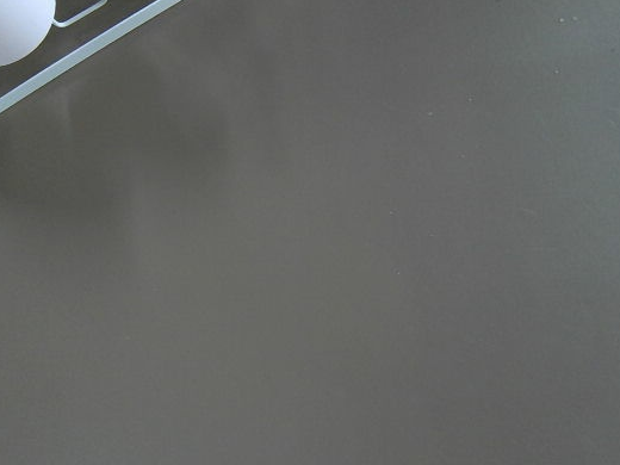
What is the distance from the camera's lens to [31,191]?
40.7cm

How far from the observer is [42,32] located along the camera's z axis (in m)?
0.331

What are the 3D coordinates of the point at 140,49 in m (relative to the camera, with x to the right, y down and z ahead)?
(-0.129, -0.139, 0.421)

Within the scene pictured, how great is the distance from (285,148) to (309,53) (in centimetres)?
7.6

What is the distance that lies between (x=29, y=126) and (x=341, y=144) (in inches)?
9.26

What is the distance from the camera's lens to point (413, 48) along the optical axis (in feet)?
1.383

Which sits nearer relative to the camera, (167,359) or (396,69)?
(167,359)

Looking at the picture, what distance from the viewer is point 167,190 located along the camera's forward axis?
0.407 meters

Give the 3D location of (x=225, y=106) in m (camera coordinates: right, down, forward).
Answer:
(-0.063, -0.094, 0.415)

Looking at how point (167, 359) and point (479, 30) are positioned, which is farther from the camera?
point (479, 30)

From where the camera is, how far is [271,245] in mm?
403

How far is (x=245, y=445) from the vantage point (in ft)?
1.264

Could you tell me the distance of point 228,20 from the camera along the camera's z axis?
1.390 feet

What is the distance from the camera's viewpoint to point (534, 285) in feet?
1.312

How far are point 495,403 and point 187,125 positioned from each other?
298mm

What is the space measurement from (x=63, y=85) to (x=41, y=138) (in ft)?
0.146

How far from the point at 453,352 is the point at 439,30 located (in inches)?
9.42

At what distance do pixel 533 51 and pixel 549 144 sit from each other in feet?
0.236

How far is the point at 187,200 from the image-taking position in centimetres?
40.6

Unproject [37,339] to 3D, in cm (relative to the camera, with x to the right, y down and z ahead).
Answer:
(-19.6, 7.7, 39.3)

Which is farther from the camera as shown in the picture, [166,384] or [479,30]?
[479,30]
